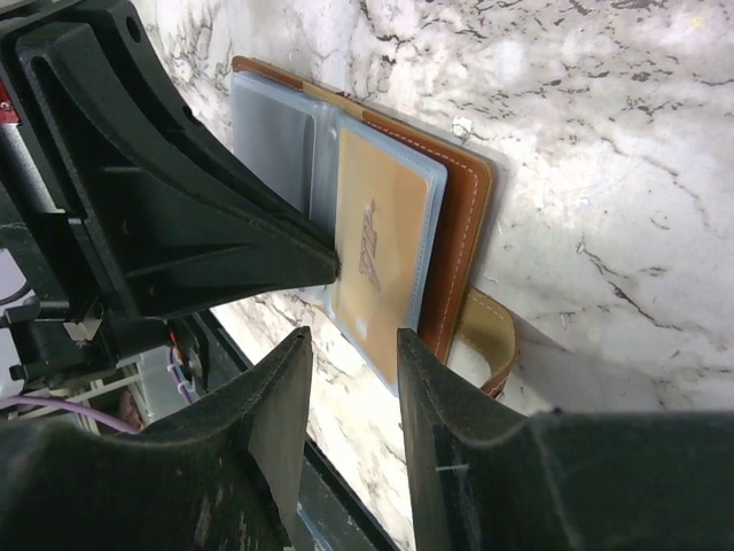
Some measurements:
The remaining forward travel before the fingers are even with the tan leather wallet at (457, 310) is 0.8 cm.
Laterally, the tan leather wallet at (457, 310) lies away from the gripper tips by 3.5 cm to the right.
